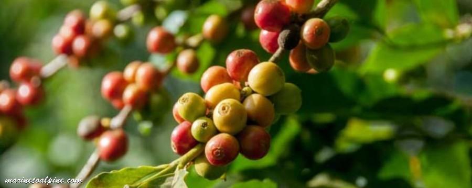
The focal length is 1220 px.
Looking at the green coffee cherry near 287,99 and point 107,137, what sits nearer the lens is the green coffee cherry near 287,99.
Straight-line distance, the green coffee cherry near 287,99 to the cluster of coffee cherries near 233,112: 29mm.
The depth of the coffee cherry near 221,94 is 460mm.
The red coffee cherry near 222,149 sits 446mm from the camera.
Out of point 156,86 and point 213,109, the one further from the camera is point 156,86.
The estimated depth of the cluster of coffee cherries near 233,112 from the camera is 448mm.
